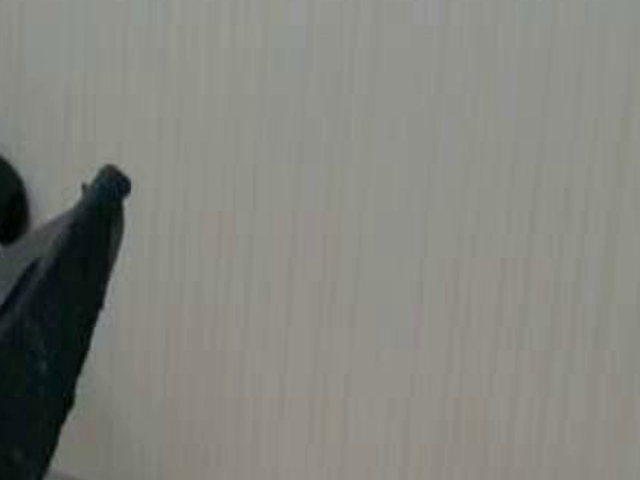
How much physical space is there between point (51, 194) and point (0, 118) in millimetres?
119

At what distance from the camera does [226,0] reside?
1001mm

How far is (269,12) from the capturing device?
0.982 m

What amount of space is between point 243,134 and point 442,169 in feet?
0.921

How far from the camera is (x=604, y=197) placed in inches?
34.44

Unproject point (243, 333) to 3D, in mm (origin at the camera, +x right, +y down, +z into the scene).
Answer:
(-106, 101, 1041)

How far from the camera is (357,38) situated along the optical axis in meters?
0.950

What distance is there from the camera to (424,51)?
925mm

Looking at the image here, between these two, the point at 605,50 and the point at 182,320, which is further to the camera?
the point at 182,320

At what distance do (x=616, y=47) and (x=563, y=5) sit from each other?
0.075 metres

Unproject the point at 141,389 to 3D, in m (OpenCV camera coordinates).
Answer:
(-0.262, 0.167, 1.099)

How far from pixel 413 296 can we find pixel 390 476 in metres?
0.194

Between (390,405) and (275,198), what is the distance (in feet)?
0.872

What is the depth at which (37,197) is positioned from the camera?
1.121 m

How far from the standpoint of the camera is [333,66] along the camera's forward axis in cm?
96.3

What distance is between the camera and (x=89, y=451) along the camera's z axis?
113.9cm

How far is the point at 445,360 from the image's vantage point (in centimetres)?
95.6

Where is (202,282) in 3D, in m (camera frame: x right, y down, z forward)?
(-0.165, 0.046, 1.052)

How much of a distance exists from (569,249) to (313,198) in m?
0.343
